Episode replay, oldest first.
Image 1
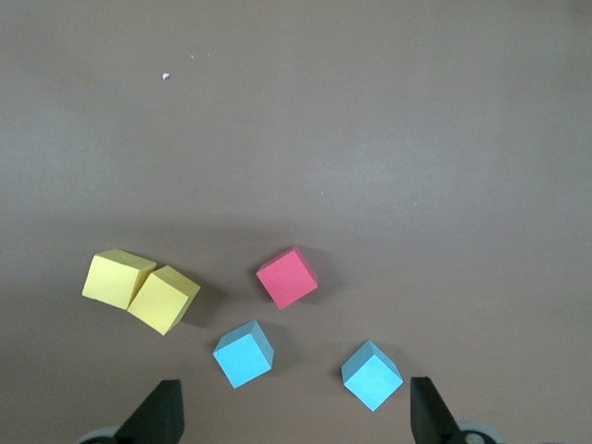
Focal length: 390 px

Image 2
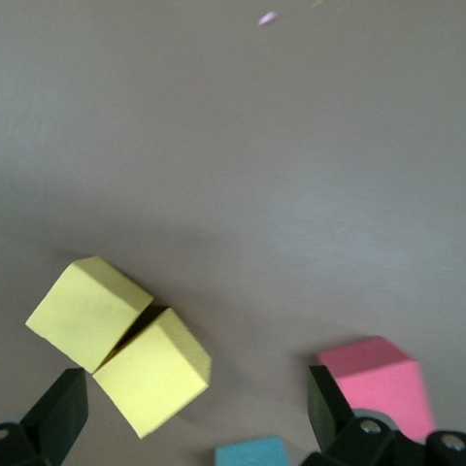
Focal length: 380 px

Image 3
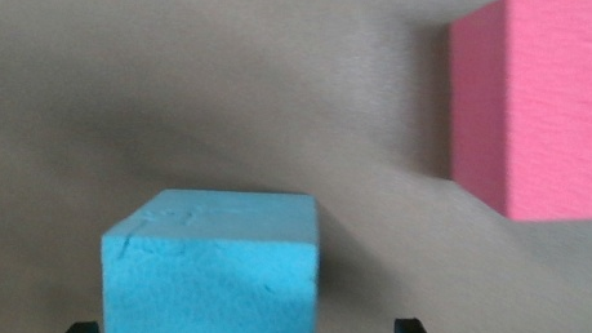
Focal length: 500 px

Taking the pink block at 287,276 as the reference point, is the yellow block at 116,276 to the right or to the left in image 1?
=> left
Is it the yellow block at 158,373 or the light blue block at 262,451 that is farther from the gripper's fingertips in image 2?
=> light blue block
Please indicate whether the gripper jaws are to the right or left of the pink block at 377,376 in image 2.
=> left
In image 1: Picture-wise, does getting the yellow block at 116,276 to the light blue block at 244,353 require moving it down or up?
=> down
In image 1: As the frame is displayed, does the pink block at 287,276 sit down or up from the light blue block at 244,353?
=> up
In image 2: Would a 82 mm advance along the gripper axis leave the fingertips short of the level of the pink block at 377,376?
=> yes
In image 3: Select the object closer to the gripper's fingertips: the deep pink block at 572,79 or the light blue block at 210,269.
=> light blue block
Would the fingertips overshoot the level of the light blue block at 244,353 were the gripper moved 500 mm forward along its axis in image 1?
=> yes
